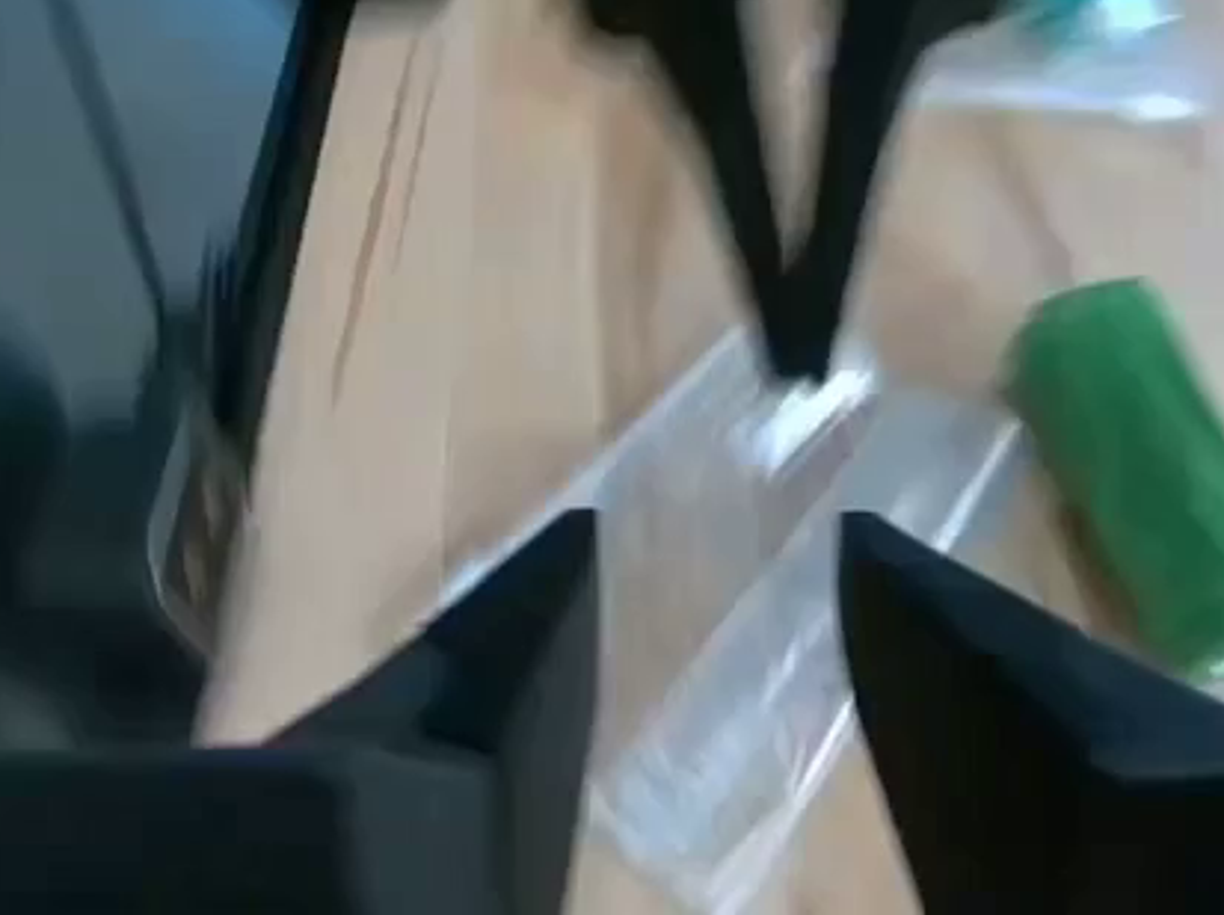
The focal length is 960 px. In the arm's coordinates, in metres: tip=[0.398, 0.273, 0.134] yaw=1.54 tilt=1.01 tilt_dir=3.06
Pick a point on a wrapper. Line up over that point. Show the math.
Wrapper: at (772, 490)
Spot straight below the gripper: (629, 835)
Offset right in the picture ≈ 0.042 m
Offset up in the picture ≈ 0.095 m
Picture right, in the arm's axes = (cos(yaw), sin(yaw)) = (cos(1.54), sin(1.54)) = (0.031, 1.000)
Picture up, in the arm's axes = (-sin(yaw), cos(yaw)) = (-1.000, 0.031)
Move = offset right * picture right + offset up * picture up = 0.042 * (0.031, 1.000) + 0.095 * (-1.000, 0.031) = (-0.094, 0.045) m
New position = tip + move = (0.398, 0.273) + (-0.094, 0.045) = (0.304, 0.318) m
Distance to move = sqrt((-0.094)^2 + 0.045^2) = 0.104 m
Lined up to begin with (within 0.02 m)? 0.104 >= 0.02, so no
